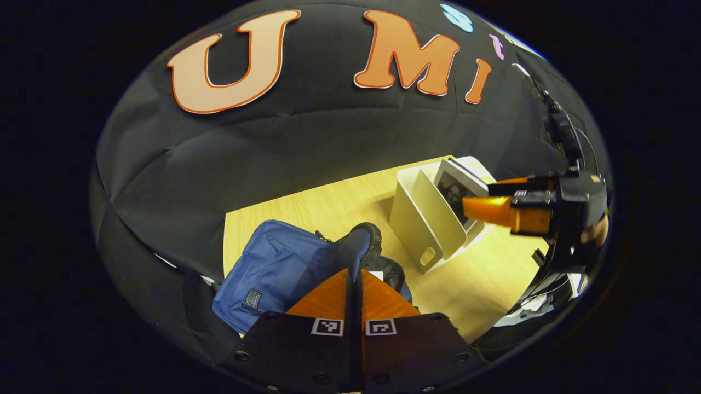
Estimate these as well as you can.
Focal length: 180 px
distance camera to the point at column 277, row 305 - 25.5 cm
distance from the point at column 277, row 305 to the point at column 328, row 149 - 48.3 cm
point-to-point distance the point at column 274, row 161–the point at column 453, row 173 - 48.1 cm
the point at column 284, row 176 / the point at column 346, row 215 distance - 24.5 cm
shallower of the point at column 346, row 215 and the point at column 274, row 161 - the point at column 274, row 161
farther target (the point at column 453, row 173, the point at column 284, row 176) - the point at column 284, row 176
